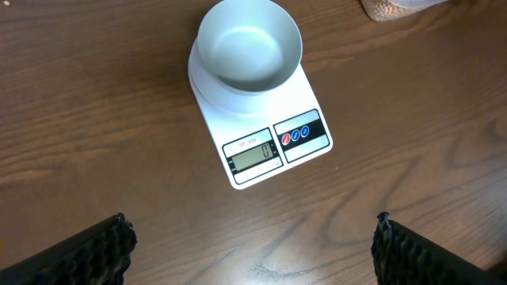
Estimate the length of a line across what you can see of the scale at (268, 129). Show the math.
True size ≈ 15.1 cm
Edges: (205, 120), (307, 79)
Size in pixels = √((307 - 205)² + (120 - 79)²) = 110 px
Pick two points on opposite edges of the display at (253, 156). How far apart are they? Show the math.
True size ≈ 5.1 cm
Edges: (235, 164), (270, 149)
Size in pixels = √((270 - 235)² + (164 - 149)²) = 38 px
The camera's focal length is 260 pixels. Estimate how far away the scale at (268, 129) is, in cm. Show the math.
Depth = focal length · true size / size in pixels = 260 · 15.1 / 110 = 35.7 cm
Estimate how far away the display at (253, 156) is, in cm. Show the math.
Depth = focal length · true size / size in pixels = 260 · 5.1 / 38 = 34.9 cm
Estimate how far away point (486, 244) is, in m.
0.387
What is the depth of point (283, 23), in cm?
31.2
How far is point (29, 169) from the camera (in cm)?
31.1
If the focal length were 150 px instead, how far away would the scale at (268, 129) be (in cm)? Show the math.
Depth = focal length · true size / size in pixels = 150 · 15.1 / 110 = 20.6 cm
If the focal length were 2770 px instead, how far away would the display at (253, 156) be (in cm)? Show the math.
Depth = focal length · true size / size in pixels = 2770 · 5.1 / 38 = 371.8 cm
